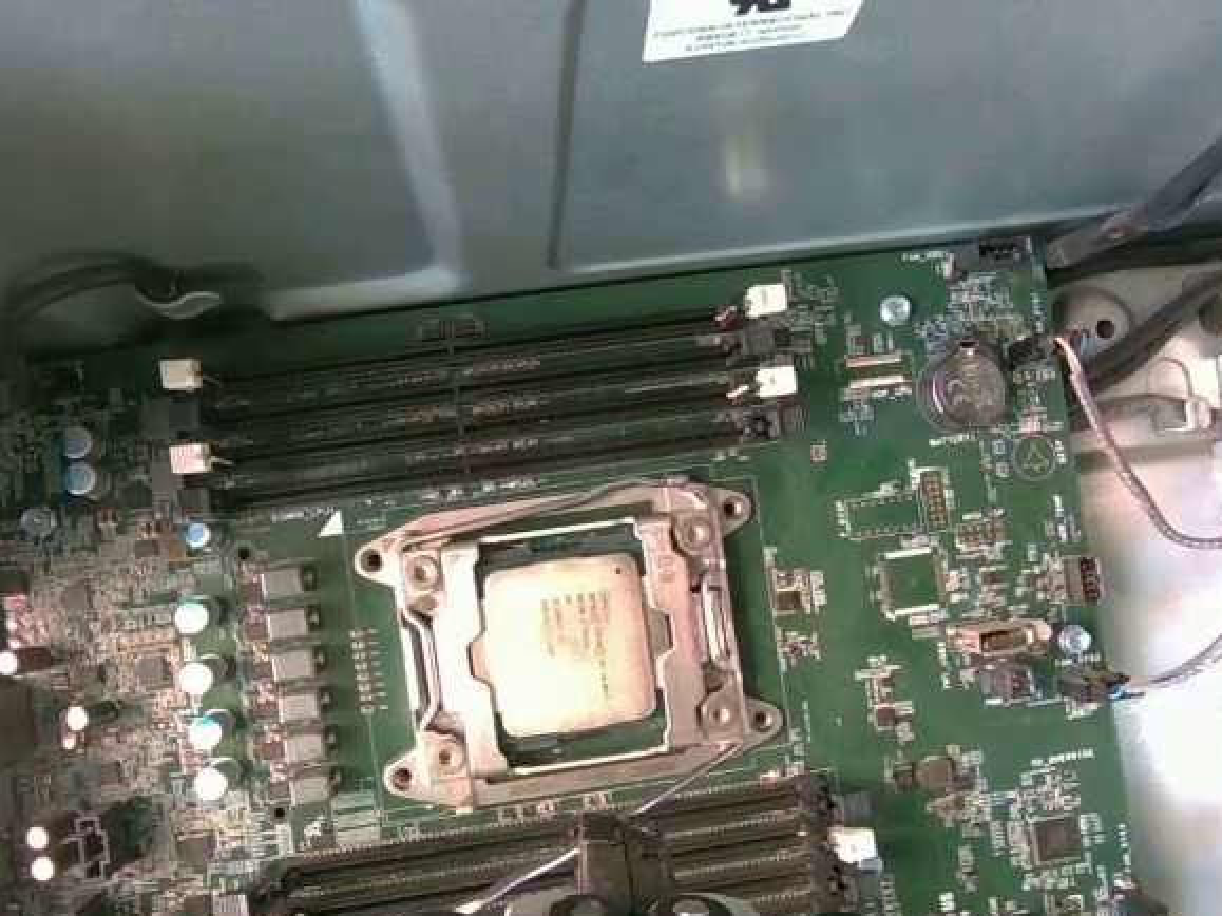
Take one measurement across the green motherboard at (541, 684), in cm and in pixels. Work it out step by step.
Actual size ≈ 27.7 cm
Edge pixels: (42, 741), (1097, 622)
Size in the image = √((1097 − 42)² + (741 − 622)²) = 1062 px
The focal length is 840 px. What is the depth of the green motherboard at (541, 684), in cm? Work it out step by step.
Depth = focal length × actual size ÷ size in the image = 840 × 27.7 ÷ 1062 = 21.9 cm
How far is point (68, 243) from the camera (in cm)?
16.1
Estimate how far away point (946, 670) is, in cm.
22.1
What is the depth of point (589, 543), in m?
0.213
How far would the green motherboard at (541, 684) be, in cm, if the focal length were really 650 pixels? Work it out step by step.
Depth = focal length × actual size ÷ size in the image = 650 × 27.7 ÷ 1062 = 17.0 cm
